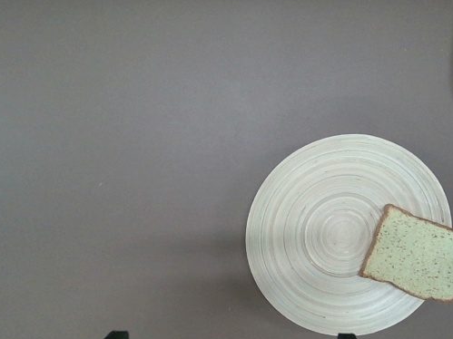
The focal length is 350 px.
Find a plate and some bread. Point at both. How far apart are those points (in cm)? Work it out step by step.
Plate: pixel (318, 208), depth: about 53.2 cm
Bread: pixel (416, 255), depth: about 49.8 cm
Difference across the image: about 15.0 cm
Depth difference = 53.2 - 49.8 = 3.4 cm
Distance = sqrt(difference across the image^2 + depth difference^2) = sqrt(15.0^2 + 3.4^2) = 15.4 cm
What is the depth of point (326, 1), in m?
0.504
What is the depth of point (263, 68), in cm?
51.7
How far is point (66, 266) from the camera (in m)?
0.556
